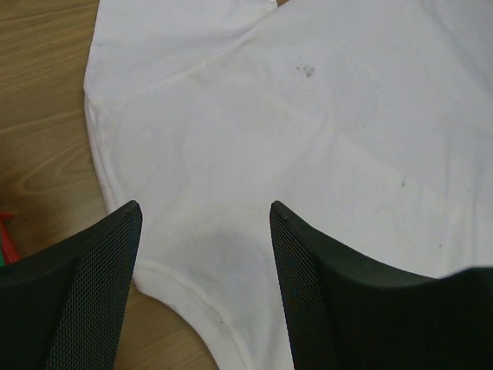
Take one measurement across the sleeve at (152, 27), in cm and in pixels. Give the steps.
True size ≈ 16.3 cm
Opposite edges: (95, 27), (251, 27)
Size in pixels = 251 - 95 = 156 px
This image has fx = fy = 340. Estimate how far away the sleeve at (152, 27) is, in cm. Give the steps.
Distance from the camera = focal length × true size / size in pixels = 340 × 16.3 / 156 = 35.5 cm
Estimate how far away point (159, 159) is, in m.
0.32
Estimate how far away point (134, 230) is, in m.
0.14
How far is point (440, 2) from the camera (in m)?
0.44
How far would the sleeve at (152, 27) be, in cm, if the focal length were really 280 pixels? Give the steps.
Distance from the camera = focal length × true size / size in pixels = 280 × 16.3 / 156 = 29.3 cm
